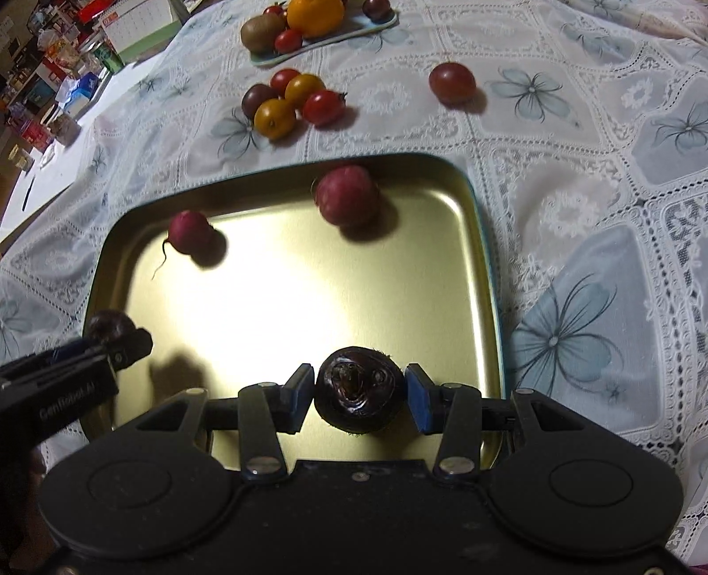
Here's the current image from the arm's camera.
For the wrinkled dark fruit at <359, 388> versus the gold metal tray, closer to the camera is the wrinkled dark fruit.
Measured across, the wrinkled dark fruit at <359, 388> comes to 3.7 cm.
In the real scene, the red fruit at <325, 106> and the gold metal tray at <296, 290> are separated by 15.2 cm, point to point.
